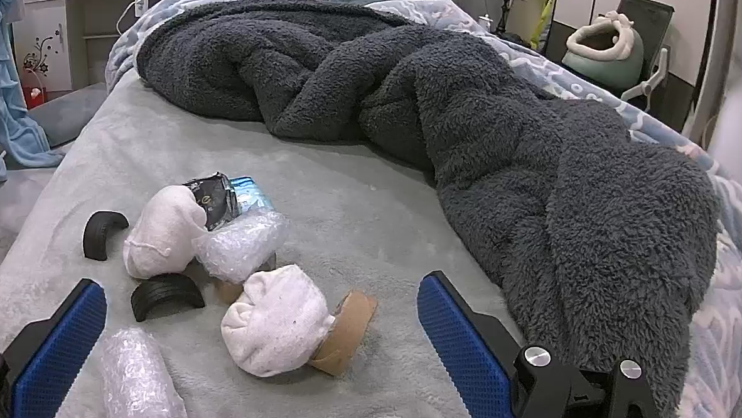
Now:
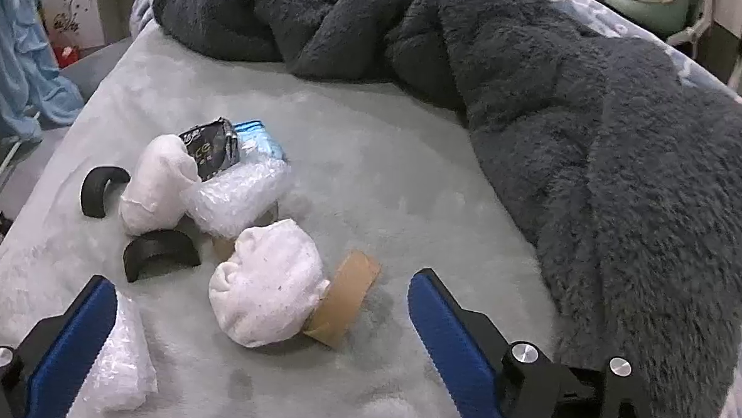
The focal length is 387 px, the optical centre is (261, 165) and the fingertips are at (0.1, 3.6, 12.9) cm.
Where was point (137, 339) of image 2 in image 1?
[162, 371]
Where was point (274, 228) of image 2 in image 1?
[284, 271]
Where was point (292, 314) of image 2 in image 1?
[305, 345]
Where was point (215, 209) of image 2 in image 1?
[227, 254]
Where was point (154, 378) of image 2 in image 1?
[183, 406]
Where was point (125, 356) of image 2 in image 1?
[154, 386]
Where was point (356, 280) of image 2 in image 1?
[359, 314]
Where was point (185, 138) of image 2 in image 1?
[189, 189]
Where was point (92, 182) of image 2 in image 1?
[95, 226]
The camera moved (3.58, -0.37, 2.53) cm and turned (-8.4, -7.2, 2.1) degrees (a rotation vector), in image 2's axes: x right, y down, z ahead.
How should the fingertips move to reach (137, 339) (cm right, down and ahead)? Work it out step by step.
In image 1: (162, 371)
Lens distortion: significant, but it mostly cancels in the depth
Corrected for the turn = (162, 371) rotated by (8.4, 7.2, -2.1) degrees = (223, 302)
Parallax in x = 223 - 137 = 86 px
Pixels from centre = 223 - 261 = -38 px
Depth = (focal length * move right - pixels from centre * move ahead) / parallax = (387 * 3.58 - (-38) * 2.53) / 86 = (1385.46 - (-96.14)) / 86 = 1481.6 / 86 = 17.2 cm
Right of the camera ~ -6.2 cm
Down from the camera ~ 8.6 cm
Offset = (right, down, depth) - fingertips = (-6.2, 8.6, 17.2) - (0.1, 3.6, 12.9) = (-6.3, 5.0, 4.3) cm
If I closed now, would that point be between the fingertips? no
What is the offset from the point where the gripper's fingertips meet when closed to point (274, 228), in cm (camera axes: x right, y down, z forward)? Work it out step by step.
In image 1: (284, 271)
Lens distortion: small
Corrected for the turn = (284, 271) rotated by (8.4, 7.2, -2.1) degrees = (335, 211)
Parallax in x = 335 - 274 = 61 px
Pixels from centre = 335 - 261 = 74 px
Depth = (focal length * move right - pixels from centre * move ahead) / parallax = (387 * 3.58 - 74 * 2.53) / 61 = (1385.46 - 187.22) / 61 = 1198.24 / 61 = 19.6 cm
Right of the camera = (x - centre x) * depth / focal length = (274 - 261) * 19.6 / 387 = 0.7 cm
Down from the camera = (y - centre y) * depth / focal length = (228 - 165) * 19.6 / 387 = 3.2 cm
Offset = (right, down, depth) - fingertips = (0.7, 3.2, 19.6) - (0.1, 3.6, 12.9) = (0.6, -0.4, 6.7) cm
If I closed now, would that point be between the fingertips? no
